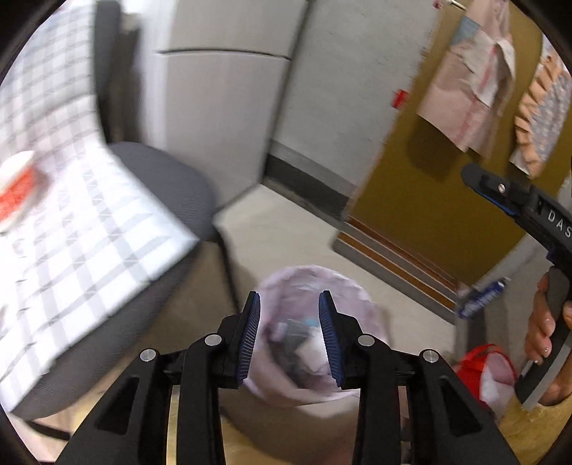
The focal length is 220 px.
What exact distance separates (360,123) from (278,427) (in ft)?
3.30

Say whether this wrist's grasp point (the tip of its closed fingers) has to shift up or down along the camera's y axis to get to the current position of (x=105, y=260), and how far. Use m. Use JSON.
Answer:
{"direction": "up", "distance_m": 0.020}

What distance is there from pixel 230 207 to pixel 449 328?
111.2cm

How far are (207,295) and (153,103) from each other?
0.55 meters

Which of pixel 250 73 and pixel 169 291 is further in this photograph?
pixel 250 73

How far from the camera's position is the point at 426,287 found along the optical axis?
856 mm

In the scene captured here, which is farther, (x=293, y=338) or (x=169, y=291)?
(x=293, y=338)

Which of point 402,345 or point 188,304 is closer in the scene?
point 188,304

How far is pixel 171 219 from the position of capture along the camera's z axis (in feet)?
0.59

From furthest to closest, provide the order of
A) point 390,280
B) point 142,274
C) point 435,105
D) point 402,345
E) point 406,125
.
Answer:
1. point 390,280
2. point 402,345
3. point 406,125
4. point 435,105
5. point 142,274

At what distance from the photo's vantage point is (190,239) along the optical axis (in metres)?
0.17

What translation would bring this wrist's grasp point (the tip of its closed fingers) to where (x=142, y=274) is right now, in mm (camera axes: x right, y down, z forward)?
(-113, -11, 13)

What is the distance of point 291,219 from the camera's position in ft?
3.03

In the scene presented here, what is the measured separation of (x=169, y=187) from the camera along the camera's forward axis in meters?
0.21

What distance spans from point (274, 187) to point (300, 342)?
717 mm

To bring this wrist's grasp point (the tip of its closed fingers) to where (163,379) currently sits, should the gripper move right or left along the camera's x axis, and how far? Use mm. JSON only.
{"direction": "left", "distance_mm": 43}

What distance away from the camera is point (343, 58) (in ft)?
1.82

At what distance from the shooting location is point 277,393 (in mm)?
278

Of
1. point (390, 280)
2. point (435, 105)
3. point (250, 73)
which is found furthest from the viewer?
point (390, 280)

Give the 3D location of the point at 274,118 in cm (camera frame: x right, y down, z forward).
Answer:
(-5.6, -49.1, 76.8)

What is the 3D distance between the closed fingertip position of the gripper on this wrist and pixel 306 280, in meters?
0.33

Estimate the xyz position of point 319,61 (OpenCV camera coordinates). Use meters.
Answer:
(0.114, -0.671, 0.601)

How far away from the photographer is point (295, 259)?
79.2 cm

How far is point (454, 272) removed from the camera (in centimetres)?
79.5

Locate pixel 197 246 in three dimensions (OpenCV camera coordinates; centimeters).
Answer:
(-7.7, 0.2, 17.7)

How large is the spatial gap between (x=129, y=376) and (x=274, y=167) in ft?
3.39

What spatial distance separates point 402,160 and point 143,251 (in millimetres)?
761
